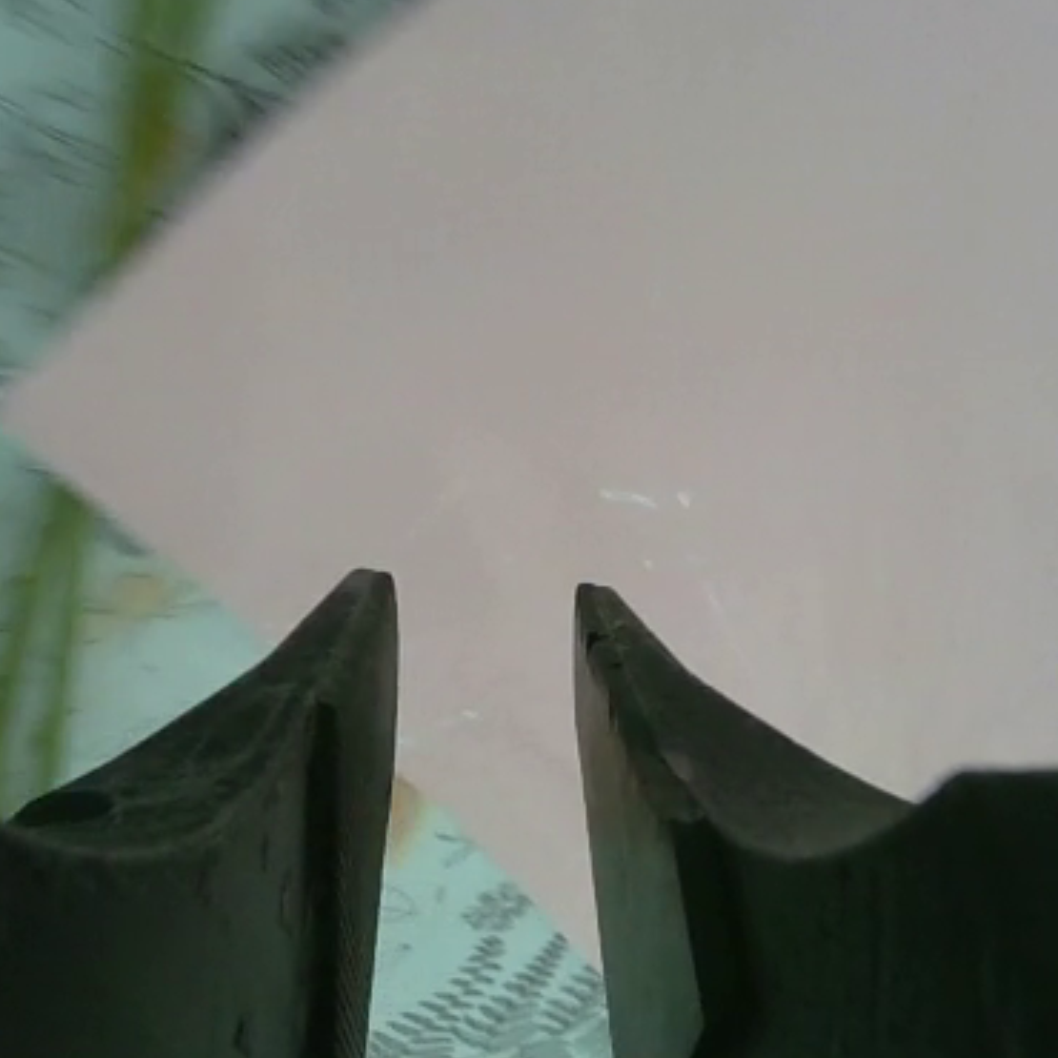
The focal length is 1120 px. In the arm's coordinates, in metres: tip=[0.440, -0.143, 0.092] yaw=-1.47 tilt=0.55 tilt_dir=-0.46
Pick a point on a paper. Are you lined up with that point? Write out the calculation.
Paper: at (856, 250)
Going straight down, the gripper lands at: (359, 396)
Offset right in the picture ~ 0.108 m
Offset up in the picture ~ 0.021 m
Picture right, in the arm's axes = (cos(yaw), sin(yaw)) = (cos(-1.47), sin(-1.47)) = (0.101, -0.995)
Picture up, in the arm's axes = (-sin(yaw), cos(yaw)) = (0.995, 0.101)
Move = offset right * picture right + offset up * picture up = 0.108 * (0.101, -0.995) + 0.021 * (0.995, 0.101) = (0.032, -0.105) m
Target = tip + move = (0.440, -0.143) + (0.032, -0.105) = (0.472, -0.248) m
Distance to move = sqrt(0.032**2 + (-0.105)**2) = 0.110 m
Lined up (within 0.02 m)? 0.110 >= 0.02, so no
